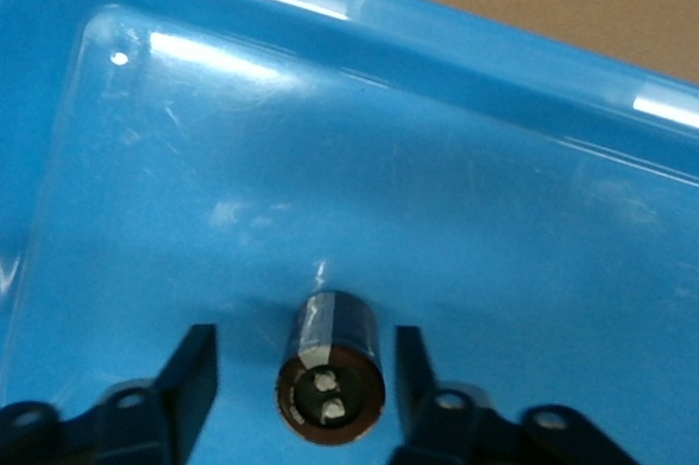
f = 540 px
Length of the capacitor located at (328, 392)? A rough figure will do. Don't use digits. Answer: Five centimetres
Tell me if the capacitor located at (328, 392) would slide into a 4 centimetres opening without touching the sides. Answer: Yep
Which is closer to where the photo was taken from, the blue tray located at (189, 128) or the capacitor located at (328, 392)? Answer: The capacitor
